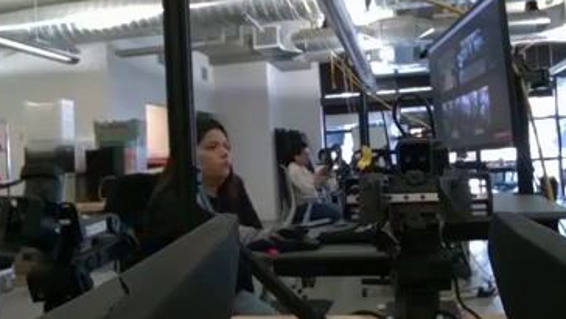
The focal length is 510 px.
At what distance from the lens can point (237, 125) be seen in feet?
18.676

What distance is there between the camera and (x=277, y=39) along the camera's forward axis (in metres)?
5.340

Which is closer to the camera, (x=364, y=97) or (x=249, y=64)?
(x=364, y=97)

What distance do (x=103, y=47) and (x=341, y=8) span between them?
258.2 centimetres

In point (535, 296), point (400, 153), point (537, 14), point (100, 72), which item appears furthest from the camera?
point (100, 72)

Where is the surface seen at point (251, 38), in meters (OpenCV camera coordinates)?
(-0.330, -1.295, 5.411)

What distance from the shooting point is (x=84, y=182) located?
2.589 m

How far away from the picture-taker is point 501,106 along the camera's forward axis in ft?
3.802

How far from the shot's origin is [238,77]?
5715mm

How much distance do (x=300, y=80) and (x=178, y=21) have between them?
4.836m

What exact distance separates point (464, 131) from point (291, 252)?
60.5 centimetres

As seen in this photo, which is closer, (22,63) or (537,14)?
(537,14)

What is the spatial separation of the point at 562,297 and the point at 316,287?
1.213 meters

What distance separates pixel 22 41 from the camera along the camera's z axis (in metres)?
5.047

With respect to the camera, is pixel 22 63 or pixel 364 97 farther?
pixel 22 63

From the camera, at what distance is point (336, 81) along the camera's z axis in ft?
17.834

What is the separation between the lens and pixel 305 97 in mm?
5566

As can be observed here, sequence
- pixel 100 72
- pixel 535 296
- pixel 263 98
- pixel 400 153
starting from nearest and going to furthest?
pixel 535 296
pixel 400 153
pixel 100 72
pixel 263 98

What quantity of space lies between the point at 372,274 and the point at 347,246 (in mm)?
113

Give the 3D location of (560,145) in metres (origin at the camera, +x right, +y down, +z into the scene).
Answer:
(2.804, -0.140, 4.885)

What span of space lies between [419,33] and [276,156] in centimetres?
200.9

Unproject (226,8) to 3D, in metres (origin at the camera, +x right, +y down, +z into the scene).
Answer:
(-0.505, -1.367, 4.599)

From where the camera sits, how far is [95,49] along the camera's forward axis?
17.380ft
